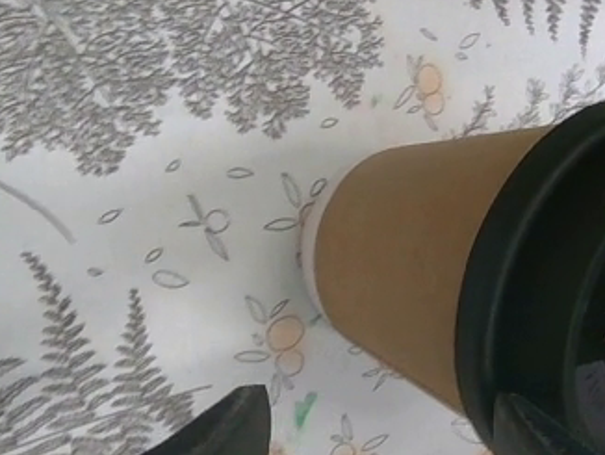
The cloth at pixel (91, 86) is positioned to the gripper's left.
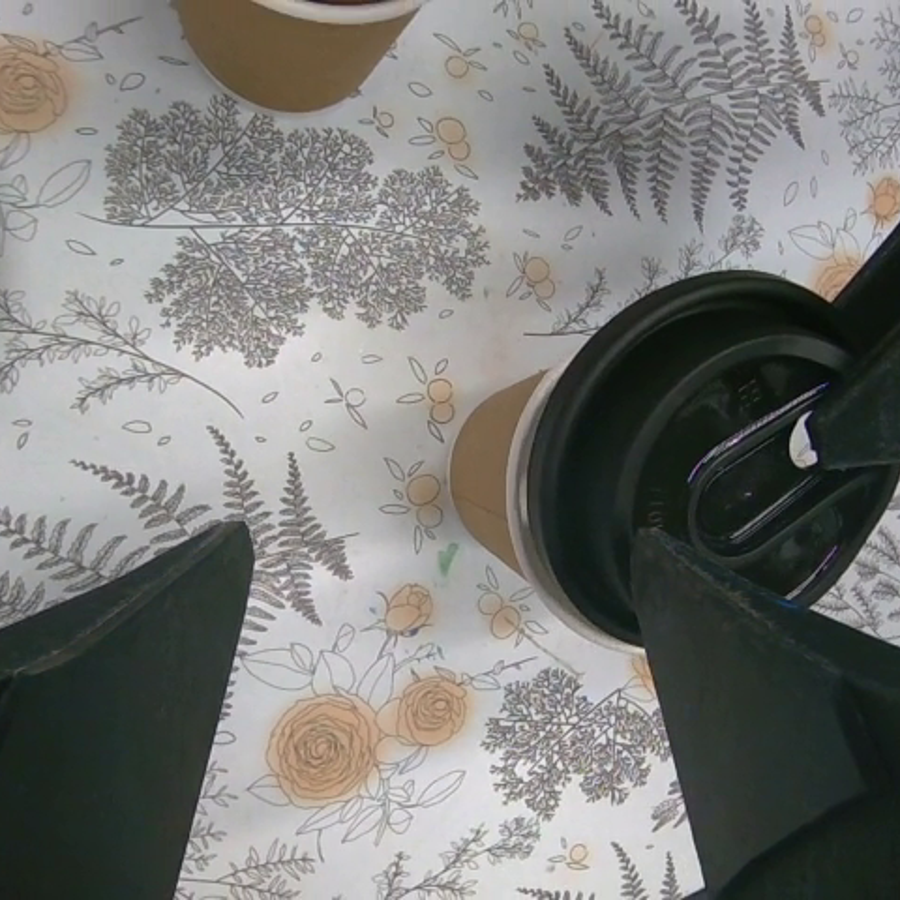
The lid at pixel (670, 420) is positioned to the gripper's right.
